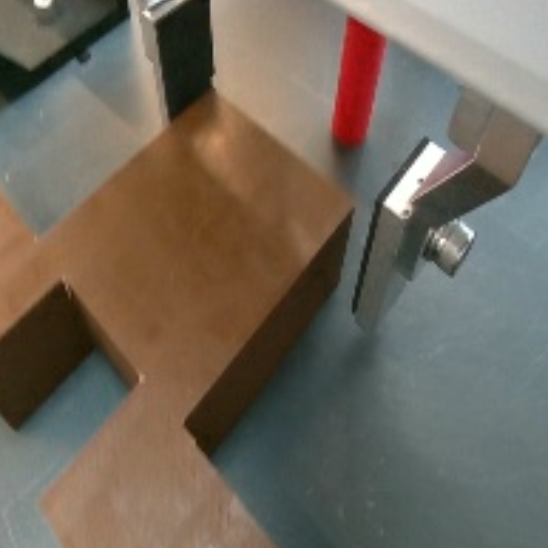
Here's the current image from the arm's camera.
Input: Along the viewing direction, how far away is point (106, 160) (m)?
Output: Around 0.179 m.
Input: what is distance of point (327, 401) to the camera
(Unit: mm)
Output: Roughly 136 mm.
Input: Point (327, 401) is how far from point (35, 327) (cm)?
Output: 8.6 cm or so.
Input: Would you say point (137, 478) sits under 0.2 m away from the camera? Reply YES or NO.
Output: YES.
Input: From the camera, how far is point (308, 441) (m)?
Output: About 0.130 m from the camera.
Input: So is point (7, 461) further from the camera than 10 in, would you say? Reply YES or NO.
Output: NO.
